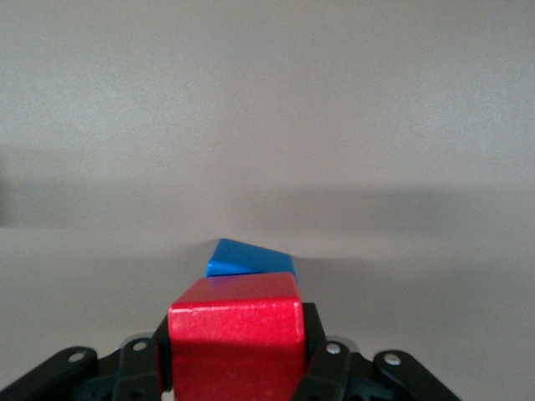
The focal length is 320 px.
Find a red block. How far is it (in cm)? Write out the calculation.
Position in the image: (236, 326)
Edges: (171, 342), (304, 335)
Apparent span = √((304 − 171)² + (342 − 335)²) = 133 px
True span ≈ 4.9 cm
Distance from the camera = focal length × true span ÷ apparent span = 320 × 4.9 ÷ 133 = 11.8 cm
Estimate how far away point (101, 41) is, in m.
0.199
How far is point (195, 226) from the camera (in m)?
0.216
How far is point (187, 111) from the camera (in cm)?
20.6
